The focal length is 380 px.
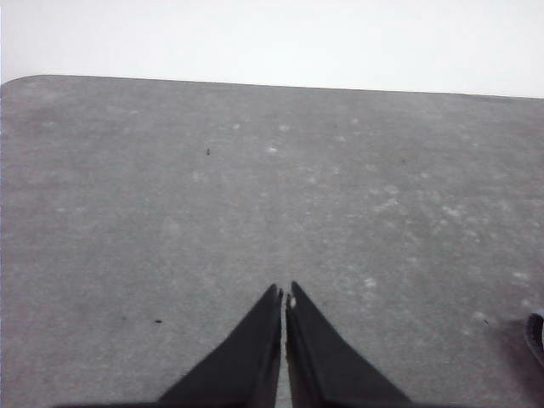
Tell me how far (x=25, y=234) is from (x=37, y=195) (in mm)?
61

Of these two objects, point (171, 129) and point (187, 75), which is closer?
point (171, 129)

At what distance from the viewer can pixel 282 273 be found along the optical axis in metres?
0.296

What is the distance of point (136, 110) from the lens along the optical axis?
564 mm

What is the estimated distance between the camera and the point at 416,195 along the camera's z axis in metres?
0.407

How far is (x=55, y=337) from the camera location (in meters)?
0.236

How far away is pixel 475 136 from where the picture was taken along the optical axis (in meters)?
0.559

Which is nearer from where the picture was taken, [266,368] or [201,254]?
[266,368]

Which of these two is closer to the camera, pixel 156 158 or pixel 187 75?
pixel 156 158

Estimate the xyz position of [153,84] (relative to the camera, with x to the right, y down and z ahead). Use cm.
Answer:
(-22.4, -20.6, 67.2)

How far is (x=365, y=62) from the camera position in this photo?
703 millimetres

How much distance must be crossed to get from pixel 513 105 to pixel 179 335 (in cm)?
70.5

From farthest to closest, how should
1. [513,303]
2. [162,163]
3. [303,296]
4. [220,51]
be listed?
[220,51]
[162,163]
[513,303]
[303,296]

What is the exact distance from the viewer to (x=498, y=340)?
255mm

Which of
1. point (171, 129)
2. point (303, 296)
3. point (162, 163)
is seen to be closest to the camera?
point (303, 296)

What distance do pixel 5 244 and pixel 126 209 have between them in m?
0.094

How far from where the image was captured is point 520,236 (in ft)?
1.164

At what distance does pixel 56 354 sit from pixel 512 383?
0.878 feet

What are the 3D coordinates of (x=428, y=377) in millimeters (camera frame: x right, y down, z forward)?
(86, 103, 228)

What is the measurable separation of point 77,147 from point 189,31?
0.315 metres

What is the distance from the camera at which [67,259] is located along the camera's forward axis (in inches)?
11.61

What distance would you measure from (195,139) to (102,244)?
0.218 m

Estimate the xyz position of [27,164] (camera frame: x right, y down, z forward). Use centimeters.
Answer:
(-27.2, -4.1, 41.3)
